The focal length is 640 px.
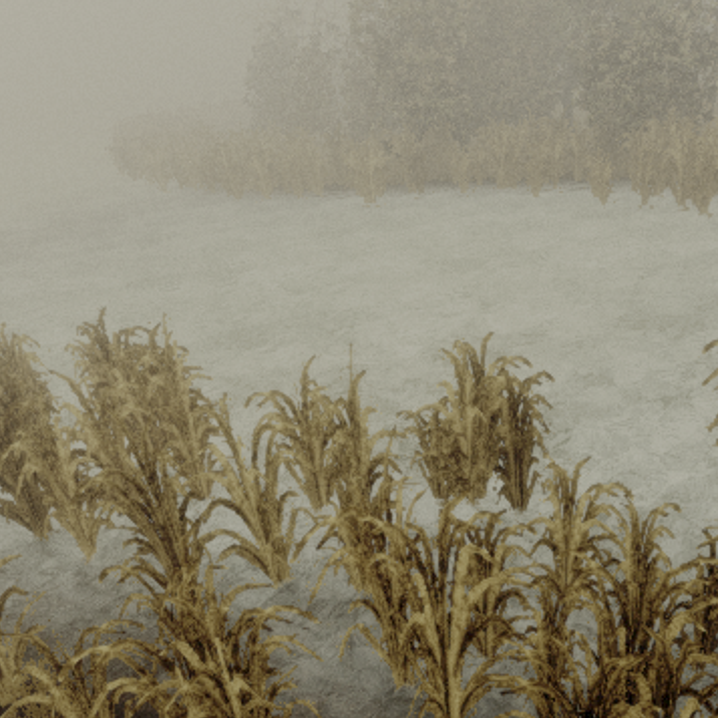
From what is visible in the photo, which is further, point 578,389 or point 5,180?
point 5,180

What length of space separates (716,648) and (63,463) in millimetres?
6015

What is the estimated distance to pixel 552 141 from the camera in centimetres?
1887

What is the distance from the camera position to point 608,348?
9.67 m

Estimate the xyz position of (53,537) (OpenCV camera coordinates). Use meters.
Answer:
(-3.33, 2.00, 7.37)

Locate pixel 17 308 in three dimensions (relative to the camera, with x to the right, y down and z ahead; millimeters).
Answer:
(-7606, -1057, 15635)

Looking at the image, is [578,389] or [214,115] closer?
[578,389]

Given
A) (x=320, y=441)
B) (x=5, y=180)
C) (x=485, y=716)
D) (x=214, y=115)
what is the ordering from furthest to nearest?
(x=214, y=115), (x=5, y=180), (x=320, y=441), (x=485, y=716)

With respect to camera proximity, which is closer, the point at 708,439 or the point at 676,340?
the point at 708,439

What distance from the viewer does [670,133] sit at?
56.1 ft

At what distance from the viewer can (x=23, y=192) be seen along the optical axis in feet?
108

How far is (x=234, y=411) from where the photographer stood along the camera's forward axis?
9.63 m

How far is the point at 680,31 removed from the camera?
18675 mm

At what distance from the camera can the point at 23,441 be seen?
20.0 feet

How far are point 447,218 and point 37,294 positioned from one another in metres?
10.5

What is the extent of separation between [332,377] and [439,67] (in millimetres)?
15118

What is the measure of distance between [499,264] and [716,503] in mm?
8771

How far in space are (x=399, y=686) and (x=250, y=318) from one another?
936 centimetres

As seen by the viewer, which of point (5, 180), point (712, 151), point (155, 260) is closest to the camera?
point (712, 151)

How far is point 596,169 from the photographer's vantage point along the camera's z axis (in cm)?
1765

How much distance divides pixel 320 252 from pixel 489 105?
10.5 metres

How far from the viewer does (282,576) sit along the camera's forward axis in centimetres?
602

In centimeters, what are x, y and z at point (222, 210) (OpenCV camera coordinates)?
(-446, -492, 2283)
